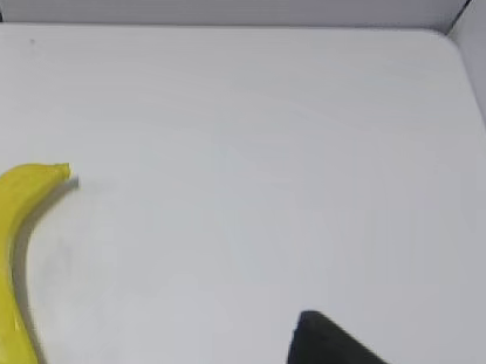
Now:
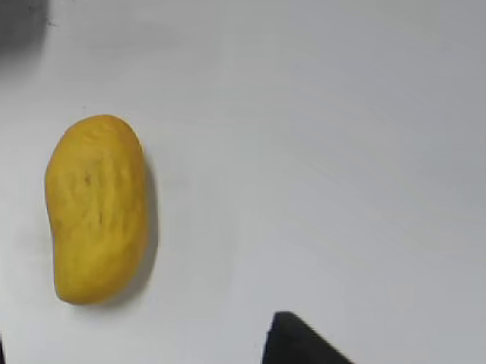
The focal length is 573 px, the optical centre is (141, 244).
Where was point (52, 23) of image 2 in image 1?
out of view
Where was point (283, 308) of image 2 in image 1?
out of view
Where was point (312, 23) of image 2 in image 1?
[216, 323]
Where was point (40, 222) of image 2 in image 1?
out of view
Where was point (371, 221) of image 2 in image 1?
out of view
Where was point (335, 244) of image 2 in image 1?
out of view
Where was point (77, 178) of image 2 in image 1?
out of view
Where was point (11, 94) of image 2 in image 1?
out of view
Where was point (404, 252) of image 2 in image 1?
out of view
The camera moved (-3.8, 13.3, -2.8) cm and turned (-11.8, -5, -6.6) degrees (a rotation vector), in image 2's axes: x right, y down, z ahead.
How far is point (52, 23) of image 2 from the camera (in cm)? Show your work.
Same point in image 1: out of view, so can't triangulate
Estimated depth: about 40.1 cm
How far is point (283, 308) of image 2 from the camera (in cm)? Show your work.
Same point in image 1: out of view, so can't triangulate
Estimated depth: about 35.7 cm
